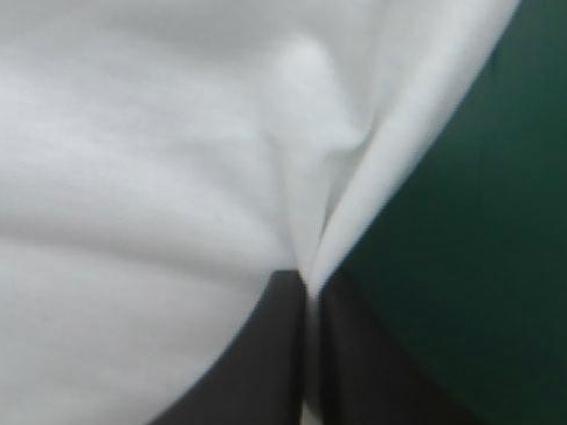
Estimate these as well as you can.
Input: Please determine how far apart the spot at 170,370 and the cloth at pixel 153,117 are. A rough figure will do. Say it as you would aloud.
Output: Six centimetres.
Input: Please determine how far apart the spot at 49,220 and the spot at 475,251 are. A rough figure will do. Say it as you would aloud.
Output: Nine centimetres.
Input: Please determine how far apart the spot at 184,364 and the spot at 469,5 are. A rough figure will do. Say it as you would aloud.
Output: Ten centimetres.
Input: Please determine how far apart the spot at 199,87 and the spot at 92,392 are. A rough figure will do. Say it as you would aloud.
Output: Eight centimetres.
